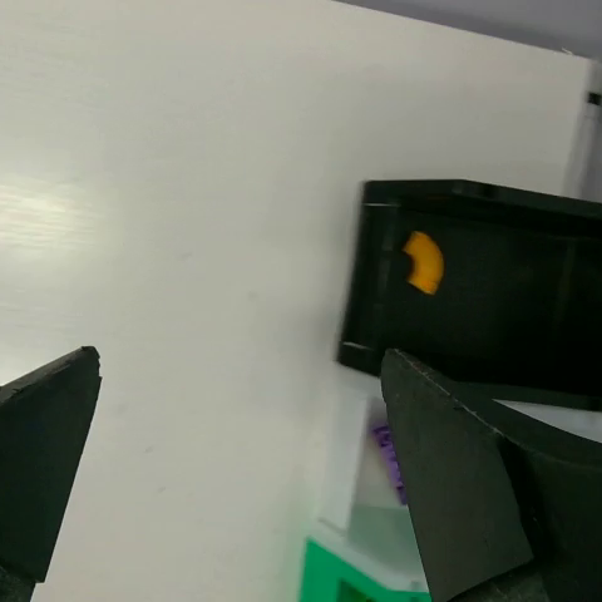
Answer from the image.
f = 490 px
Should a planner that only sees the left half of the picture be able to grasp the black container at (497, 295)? No
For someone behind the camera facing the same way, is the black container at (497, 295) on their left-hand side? No
